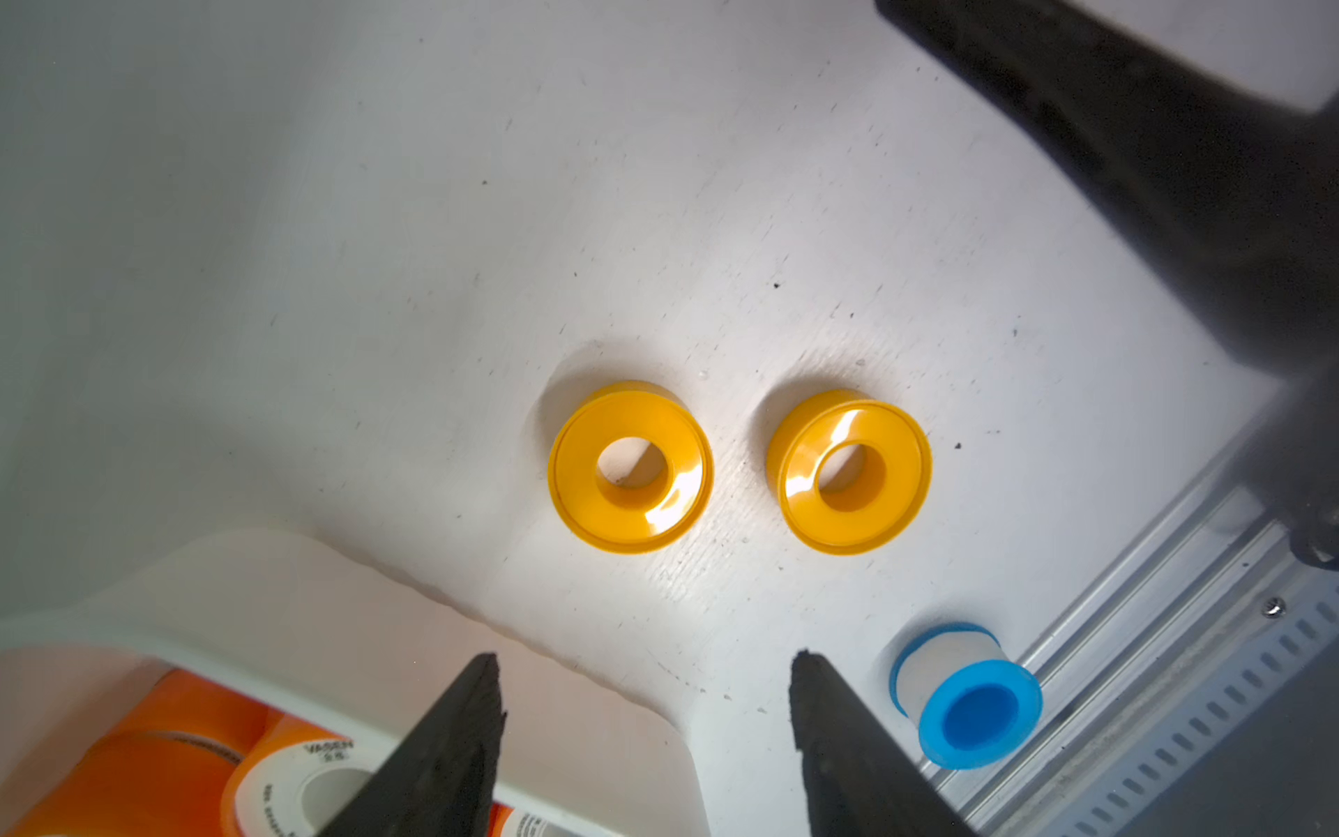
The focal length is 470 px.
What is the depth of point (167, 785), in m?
0.15
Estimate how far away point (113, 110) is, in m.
0.14
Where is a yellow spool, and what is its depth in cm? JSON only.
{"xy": [848, 521], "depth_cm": 17.4}
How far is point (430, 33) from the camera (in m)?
0.14
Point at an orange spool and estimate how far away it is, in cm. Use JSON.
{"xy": [146, 786], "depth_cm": 14.6}
